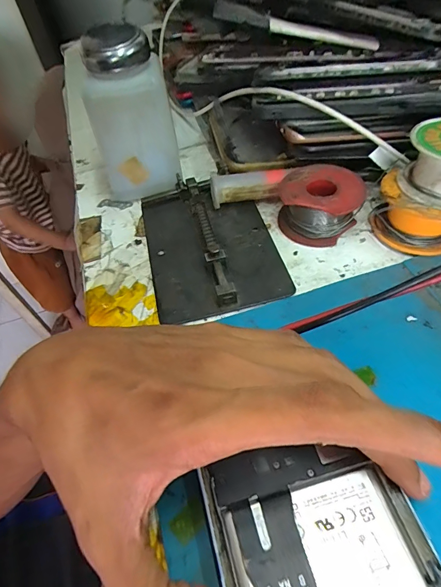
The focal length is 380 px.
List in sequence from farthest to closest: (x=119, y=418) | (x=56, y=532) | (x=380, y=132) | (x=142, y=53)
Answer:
(x=56, y=532)
(x=380, y=132)
(x=142, y=53)
(x=119, y=418)

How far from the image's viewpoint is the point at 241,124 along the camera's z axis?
30.7 centimetres

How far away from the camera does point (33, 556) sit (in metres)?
0.366

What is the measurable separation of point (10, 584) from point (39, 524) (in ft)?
0.168

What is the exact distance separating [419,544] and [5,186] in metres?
1.008

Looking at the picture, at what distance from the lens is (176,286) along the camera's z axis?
224mm

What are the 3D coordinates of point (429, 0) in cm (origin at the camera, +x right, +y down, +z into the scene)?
(14.0, -19.7, 25.5)

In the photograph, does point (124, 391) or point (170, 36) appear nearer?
point (124, 391)

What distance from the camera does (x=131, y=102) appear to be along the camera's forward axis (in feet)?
0.757

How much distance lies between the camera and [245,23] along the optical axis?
24.7 centimetres

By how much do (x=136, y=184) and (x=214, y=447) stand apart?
0.213 m

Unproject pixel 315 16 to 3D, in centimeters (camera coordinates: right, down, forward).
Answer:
(6.3, -18.4, 25.2)

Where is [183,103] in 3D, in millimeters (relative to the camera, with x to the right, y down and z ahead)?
(-37, -188, 377)

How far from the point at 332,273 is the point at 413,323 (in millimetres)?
52

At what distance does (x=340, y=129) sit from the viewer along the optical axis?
253 mm

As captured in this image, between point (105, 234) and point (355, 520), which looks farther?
point (105, 234)

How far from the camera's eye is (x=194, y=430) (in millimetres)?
110

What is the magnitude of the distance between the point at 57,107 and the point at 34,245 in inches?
21.94

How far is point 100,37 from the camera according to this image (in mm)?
207

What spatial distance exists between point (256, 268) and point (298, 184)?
61mm

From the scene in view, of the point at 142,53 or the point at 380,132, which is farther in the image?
the point at 380,132

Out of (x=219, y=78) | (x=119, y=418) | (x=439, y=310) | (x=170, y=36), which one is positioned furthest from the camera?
(x=170, y=36)

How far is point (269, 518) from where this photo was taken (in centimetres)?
14.0
